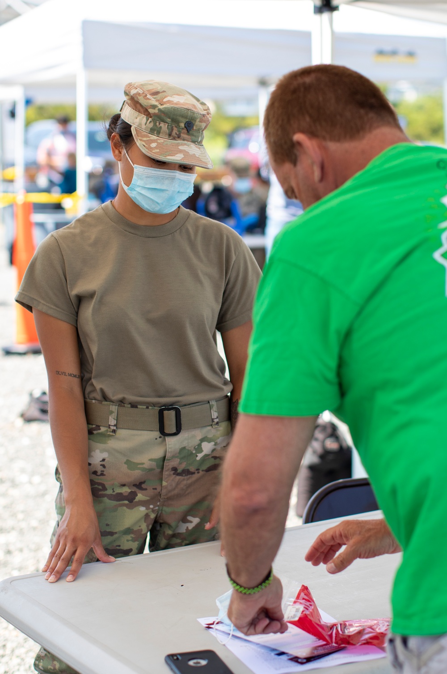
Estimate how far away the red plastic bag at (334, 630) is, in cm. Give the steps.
Opposite edges: (288, 604), (385, 643)
True size ≈ 19.0 cm
Apparent size = √((385 − 288)² + (643 − 604)²) = 105 px
Focal length ≈ 700 px
Distance = focal length × true size ÷ apparent size = 700 × 19.0 ÷ 105 = 126.7 cm
